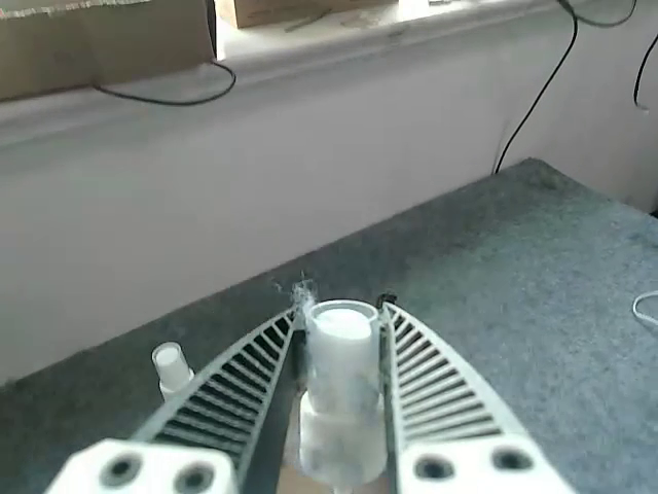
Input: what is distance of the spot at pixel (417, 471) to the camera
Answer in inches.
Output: 2.9 in
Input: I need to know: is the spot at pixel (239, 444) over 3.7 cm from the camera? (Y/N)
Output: Y
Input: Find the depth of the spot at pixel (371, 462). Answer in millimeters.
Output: 128 mm
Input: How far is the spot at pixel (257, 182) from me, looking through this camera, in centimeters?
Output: 48.8 cm
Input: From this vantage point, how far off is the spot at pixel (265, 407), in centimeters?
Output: 9.6 cm
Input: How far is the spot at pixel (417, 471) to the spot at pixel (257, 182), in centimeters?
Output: 43.5 cm
